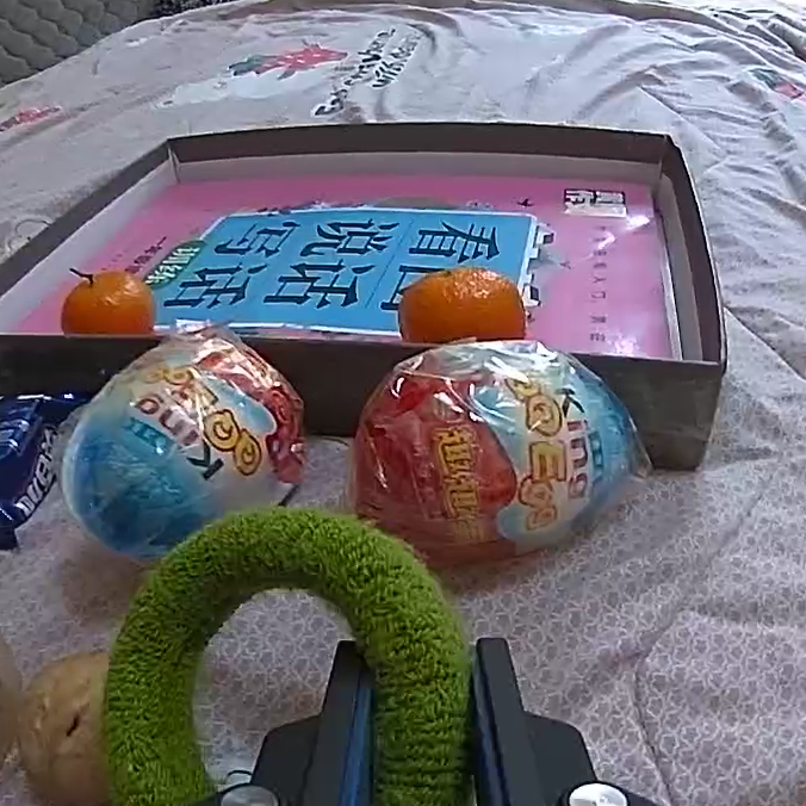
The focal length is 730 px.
**Question:** For an observer opposite the camera and looking at it, does the red toy egg located at column 494, row 464 appear to the left of the blue toy egg located at column 184, row 452?
**Answer:** yes

**Question:** Suppose the red toy egg located at column 494, row 464 is pushed on its right side, camera view. Does it slide toward the blue toy egg located at column 184, row 452?
**Answer:** yes

